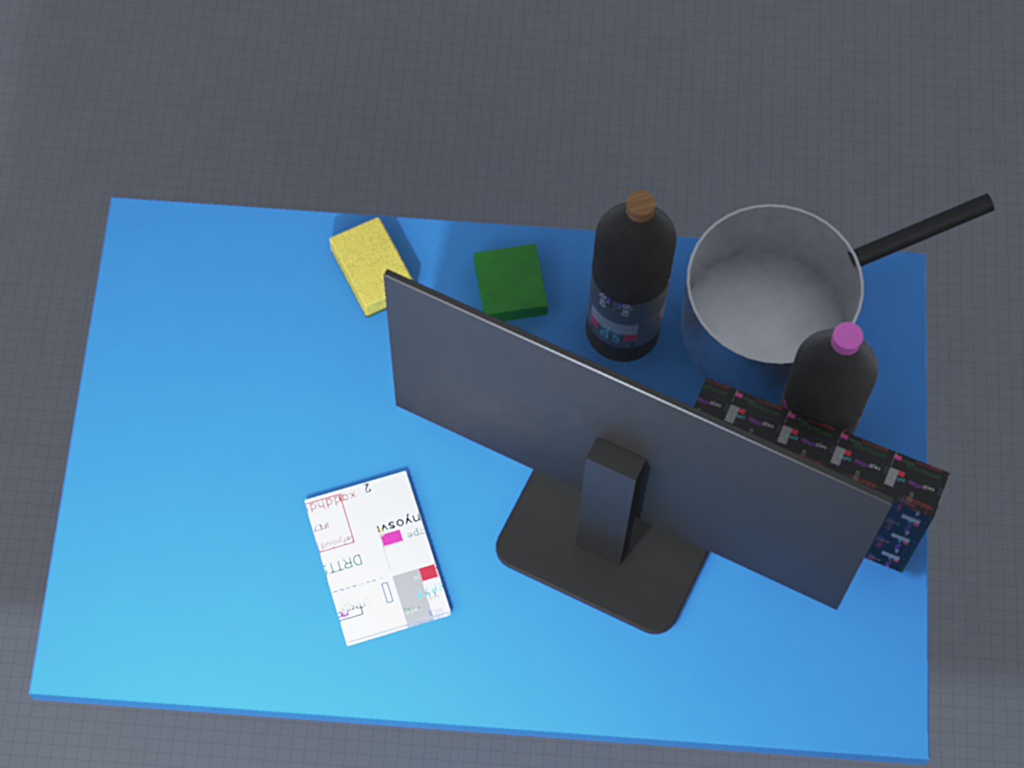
As the crow flies, the book @ (x=377, y=558) to the pot @ (x=781, y=288) is 2 feet.
From the viewpoint of this photo, the monitor @ (x=622, y=469) is 7 feet away.
As the crow flies, the surface at (x=195, y=348) to the bottle @ (x=630, y=278) is 2 feet.
Measured from the camera, the surface at (x=840, y=257) is 8 feet away.
Along the camera's viewing axis, the book @ (x=377, y=558) is 8 feet out.
The scene depth at the pot @ (x=781, y=288) is 8 feet.
Checking the surface at (x=68, y=251) against the bottle @ (x=630, y=278), the farther from the camera turns out to be the surface at (x=68, y=251).
The surface at (x=726, y=37) is at a depth of 12 feet.
